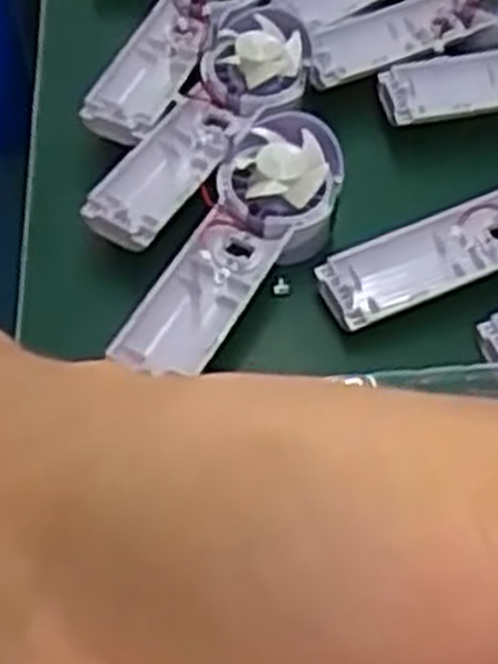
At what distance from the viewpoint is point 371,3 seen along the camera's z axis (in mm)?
633

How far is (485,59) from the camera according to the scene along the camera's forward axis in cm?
60.8

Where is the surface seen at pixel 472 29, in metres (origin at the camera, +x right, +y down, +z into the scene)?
(0.136, -0.185, 0.616)

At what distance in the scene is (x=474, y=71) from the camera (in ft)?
1.98

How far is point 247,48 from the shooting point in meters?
0.57

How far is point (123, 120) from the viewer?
550 millimetres

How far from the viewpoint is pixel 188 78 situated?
579mm

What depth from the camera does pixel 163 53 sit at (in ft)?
1.95

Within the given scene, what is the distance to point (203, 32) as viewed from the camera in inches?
23.25

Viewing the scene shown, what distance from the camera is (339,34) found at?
0.61m
